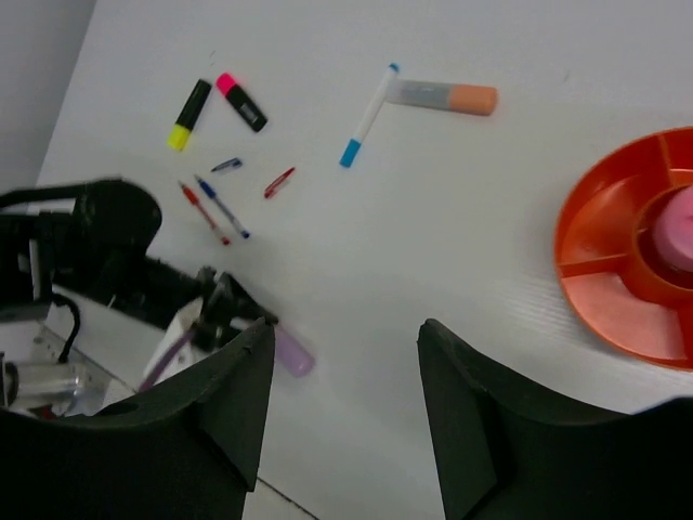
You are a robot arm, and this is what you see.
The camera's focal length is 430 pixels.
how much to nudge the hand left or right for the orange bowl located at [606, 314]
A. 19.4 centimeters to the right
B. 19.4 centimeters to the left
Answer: A
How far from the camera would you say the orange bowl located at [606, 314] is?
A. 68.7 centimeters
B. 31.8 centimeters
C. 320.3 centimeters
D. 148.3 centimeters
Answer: B
